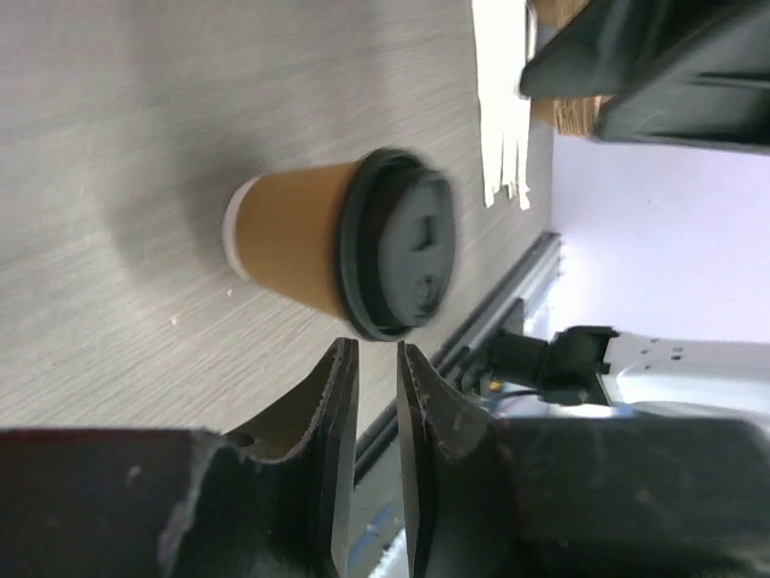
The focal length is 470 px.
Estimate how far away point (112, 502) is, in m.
0.031
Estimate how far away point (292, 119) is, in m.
0.274
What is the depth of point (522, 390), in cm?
57.7
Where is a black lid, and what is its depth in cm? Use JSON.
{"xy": [397, 217], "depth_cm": 19.1}
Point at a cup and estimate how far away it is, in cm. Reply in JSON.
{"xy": [351, 240], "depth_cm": 18.8}
